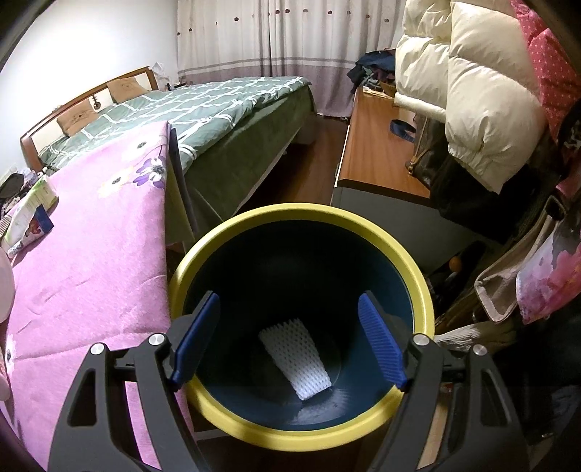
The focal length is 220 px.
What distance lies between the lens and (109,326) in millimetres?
102

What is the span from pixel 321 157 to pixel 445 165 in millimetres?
1616

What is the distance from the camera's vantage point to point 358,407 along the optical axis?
138 mm

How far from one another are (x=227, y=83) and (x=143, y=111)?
2.627 ft

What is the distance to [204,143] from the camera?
26.85 inches

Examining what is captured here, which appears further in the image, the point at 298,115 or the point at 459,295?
the point at 298,115

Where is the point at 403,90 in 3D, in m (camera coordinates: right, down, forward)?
(0.172, -0.220, 0.246)

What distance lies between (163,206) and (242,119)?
873mm

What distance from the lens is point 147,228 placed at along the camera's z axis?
16.4 cm

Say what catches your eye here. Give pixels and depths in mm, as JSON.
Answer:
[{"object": "bin", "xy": [232, 420], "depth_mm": 105}, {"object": "bed", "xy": [203, 119], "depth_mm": 830}]

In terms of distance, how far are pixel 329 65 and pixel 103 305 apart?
9.378ft

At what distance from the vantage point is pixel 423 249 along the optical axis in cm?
54.3

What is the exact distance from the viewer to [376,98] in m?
1.199

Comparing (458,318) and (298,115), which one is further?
(298,115)

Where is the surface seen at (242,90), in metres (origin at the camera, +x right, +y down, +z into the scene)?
(-0.323, -1.032, 1.292)

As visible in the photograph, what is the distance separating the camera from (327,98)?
7.532 feet

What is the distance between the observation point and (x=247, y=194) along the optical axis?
3.320 ft

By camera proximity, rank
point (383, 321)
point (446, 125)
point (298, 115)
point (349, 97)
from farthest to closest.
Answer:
point (349, 97), point (298, 115), point (446, 125), point (383, 321)
